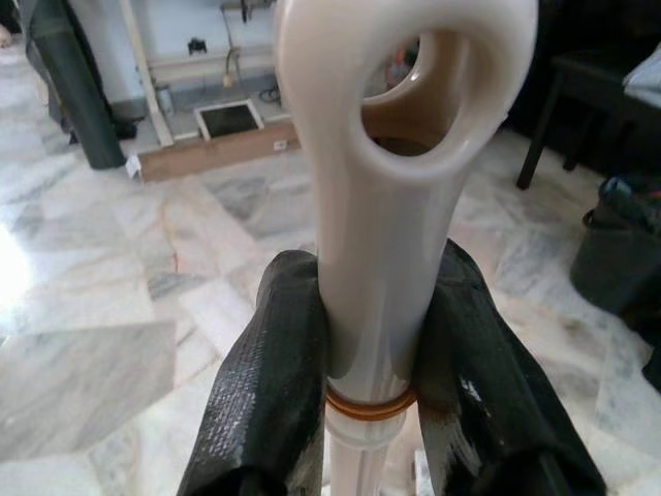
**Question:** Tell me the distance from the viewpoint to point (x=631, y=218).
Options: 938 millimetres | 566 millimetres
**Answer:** 938 millimetres

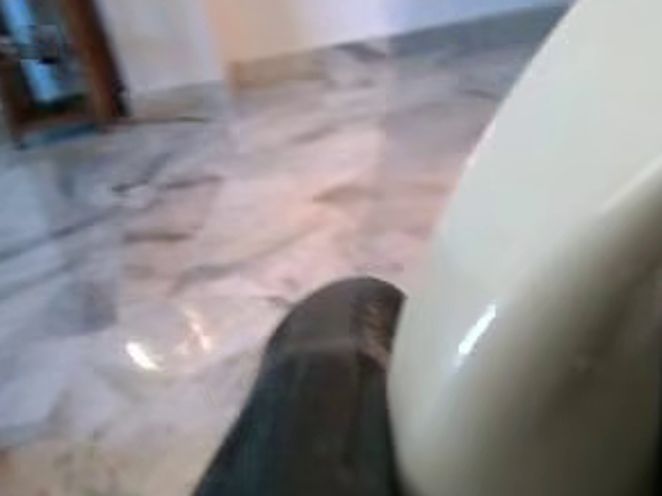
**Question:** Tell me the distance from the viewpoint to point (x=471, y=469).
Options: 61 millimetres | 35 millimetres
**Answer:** 61 millimetres

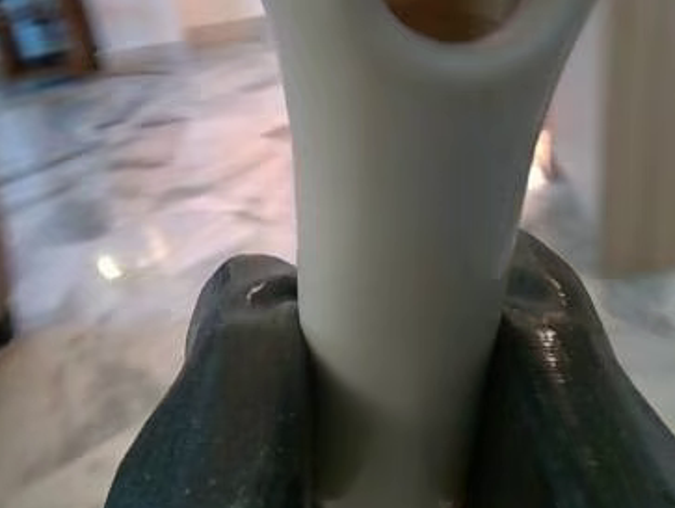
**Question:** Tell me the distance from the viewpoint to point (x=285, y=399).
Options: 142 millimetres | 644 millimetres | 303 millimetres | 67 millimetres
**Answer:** 67 millimetres

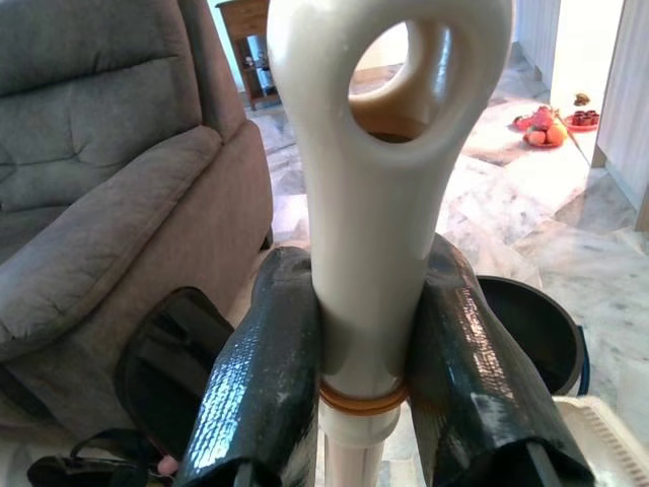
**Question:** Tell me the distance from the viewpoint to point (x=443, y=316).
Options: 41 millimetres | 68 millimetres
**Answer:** 68 millimetres

